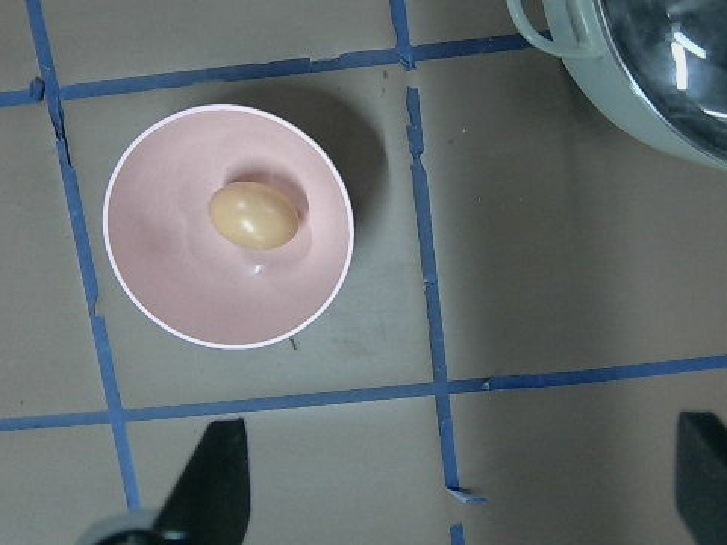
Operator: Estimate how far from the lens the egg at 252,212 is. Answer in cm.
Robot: 45.0
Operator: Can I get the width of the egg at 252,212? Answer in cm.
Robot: 5.7
